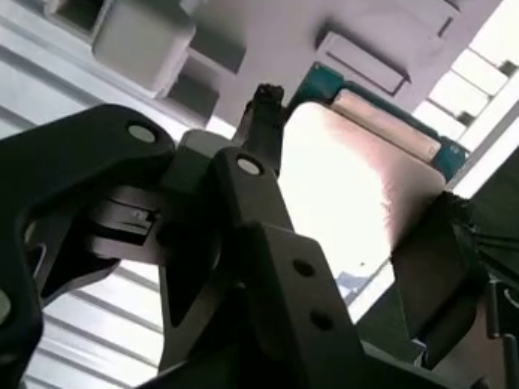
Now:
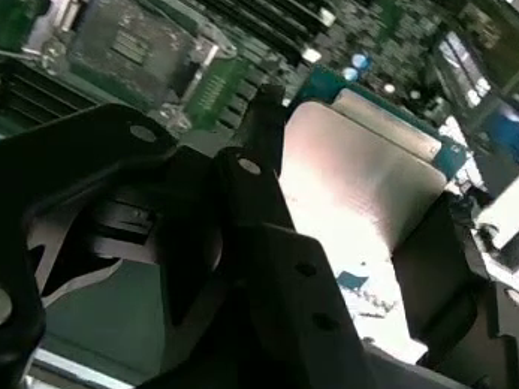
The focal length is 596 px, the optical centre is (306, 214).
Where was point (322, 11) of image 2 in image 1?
out of view
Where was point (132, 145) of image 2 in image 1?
on the gripper
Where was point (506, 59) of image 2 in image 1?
out of view
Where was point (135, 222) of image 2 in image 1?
on the gripper
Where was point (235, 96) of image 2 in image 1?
out of view
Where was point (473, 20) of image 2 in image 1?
out of view
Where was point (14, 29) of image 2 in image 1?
out of view
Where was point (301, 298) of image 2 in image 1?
on the gripper
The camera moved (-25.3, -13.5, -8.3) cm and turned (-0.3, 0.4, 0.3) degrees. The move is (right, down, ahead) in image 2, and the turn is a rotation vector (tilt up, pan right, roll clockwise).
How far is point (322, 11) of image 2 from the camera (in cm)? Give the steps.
Match in image 1: out of view, so can't triangulate
Depth by eye ~ 30.7 cm
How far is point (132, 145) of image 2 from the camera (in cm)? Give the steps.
Match in image 1: it moves with the camera, so can't triangulate
Depth by eye ~ 10.1 cm
